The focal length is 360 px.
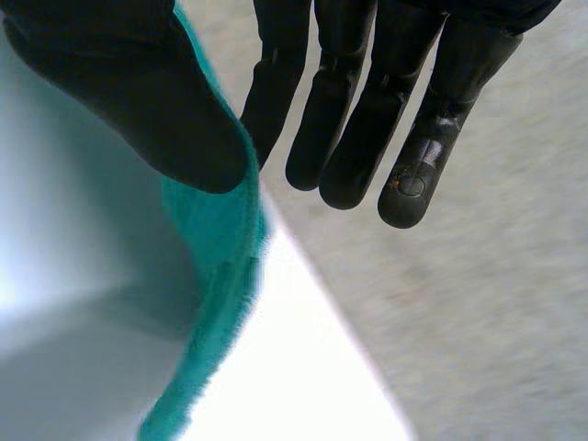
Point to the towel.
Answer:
(217, 266)

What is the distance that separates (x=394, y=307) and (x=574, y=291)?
0.264 meters

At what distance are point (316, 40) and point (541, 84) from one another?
37.2 centimetres

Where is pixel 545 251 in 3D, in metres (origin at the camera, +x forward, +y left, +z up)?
(0.545, -0.387, -0.051)

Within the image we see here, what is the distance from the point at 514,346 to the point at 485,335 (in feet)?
0.143

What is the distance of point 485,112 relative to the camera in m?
0.566

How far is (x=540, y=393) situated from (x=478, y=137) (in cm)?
41.1

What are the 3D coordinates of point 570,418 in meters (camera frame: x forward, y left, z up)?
(0.543, -0.422, -0.304)

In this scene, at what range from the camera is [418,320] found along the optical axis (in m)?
0.615

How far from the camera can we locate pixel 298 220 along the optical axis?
68.5 cm

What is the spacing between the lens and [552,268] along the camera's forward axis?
543mm

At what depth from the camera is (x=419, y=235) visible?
60.9 centimetres

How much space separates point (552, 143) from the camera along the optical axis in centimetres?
53.7

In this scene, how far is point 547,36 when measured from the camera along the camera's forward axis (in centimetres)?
53.4

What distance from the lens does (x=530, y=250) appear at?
0.553 m
